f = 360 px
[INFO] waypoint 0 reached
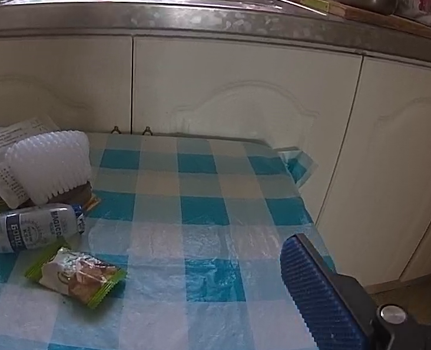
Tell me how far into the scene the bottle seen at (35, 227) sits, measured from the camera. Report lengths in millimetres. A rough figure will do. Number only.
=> 312
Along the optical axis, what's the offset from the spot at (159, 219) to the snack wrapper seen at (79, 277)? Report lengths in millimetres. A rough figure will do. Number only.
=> -119
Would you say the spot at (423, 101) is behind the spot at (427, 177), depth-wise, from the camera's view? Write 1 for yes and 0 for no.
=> 0
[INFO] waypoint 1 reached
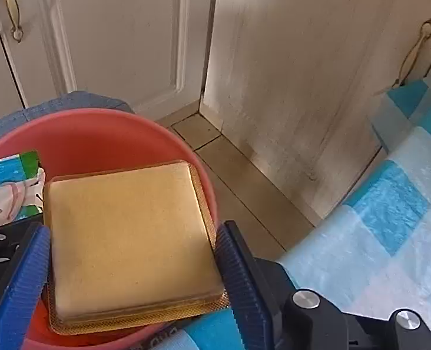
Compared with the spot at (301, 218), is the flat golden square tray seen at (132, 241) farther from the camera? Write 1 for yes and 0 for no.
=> 0
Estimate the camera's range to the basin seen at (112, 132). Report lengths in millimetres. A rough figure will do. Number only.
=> 324
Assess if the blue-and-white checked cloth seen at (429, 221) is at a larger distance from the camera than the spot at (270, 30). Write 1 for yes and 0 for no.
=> 0
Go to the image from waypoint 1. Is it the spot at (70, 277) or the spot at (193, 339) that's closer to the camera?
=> spot at (70, 277)
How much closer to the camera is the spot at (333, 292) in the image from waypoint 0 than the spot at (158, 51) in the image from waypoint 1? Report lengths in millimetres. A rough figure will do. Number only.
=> 588
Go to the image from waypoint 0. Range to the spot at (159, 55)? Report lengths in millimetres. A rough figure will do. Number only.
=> 531
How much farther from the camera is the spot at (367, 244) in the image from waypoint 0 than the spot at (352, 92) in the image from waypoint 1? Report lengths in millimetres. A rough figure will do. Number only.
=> 333
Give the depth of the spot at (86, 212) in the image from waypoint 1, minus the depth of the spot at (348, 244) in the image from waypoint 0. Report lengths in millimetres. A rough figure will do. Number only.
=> -736
